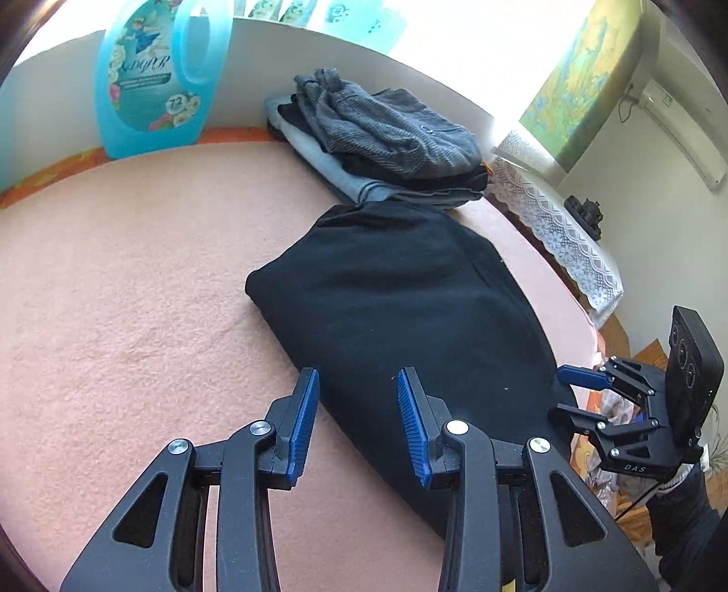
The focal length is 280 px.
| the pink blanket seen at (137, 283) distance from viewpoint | 15 cm |
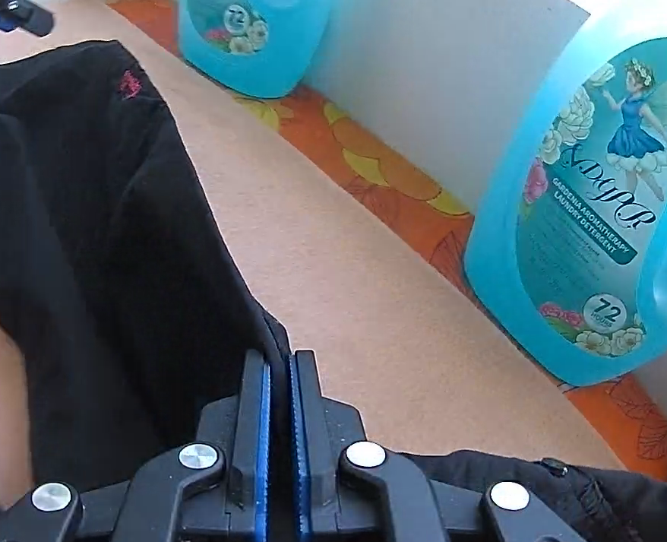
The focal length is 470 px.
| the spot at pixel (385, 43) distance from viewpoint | 34 cm |
